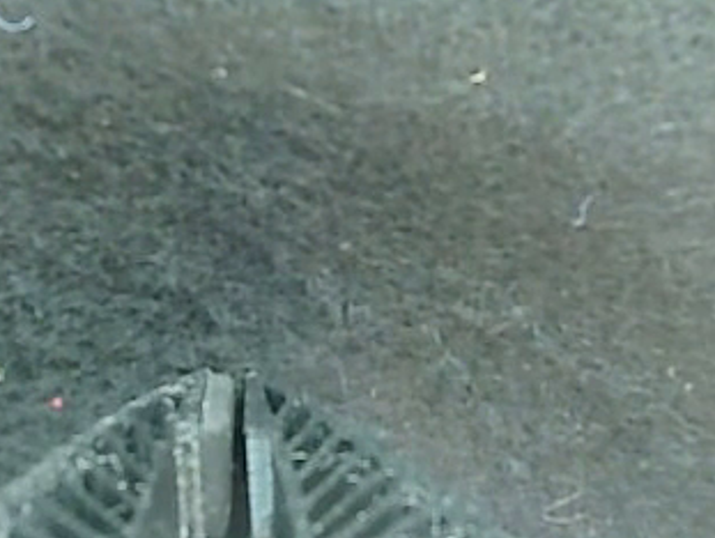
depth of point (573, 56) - 10 cm
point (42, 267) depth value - 12 cm
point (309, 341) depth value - 13 cm
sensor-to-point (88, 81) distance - 12 cm
